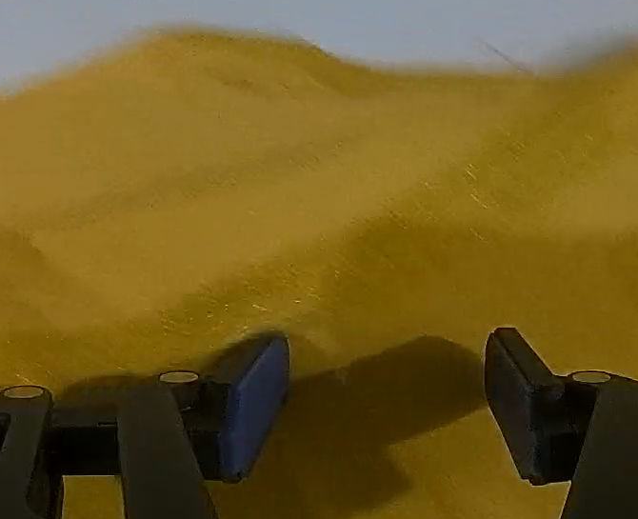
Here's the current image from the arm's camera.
<question>distance from camera to the spot at pixel (573, 393)?</question>
<answer>About 0.108 metres</answer>
<question>Tell me the distance from the camera to the spot at pixel (22, 185).</question>
<answer>About 0.165 metres</answer>
<question>distance camera the spot at pixel (87, 93)</question>
<answer>About 0.187 metres</answer>
<question>Tell me the distance from the camera to the spot at pixel (367, 288).</question>
<answer>About 0.174 metres</answer>
